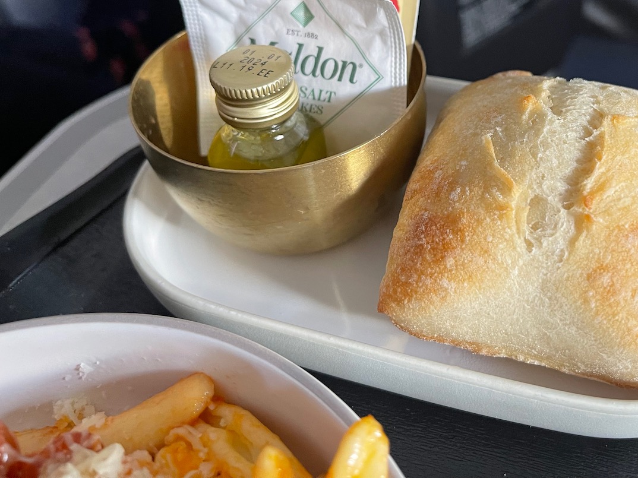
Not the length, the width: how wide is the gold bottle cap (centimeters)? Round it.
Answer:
2 cm.
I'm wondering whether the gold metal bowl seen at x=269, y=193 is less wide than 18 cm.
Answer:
Yes.
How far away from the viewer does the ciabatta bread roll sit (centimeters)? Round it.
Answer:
23 cm.
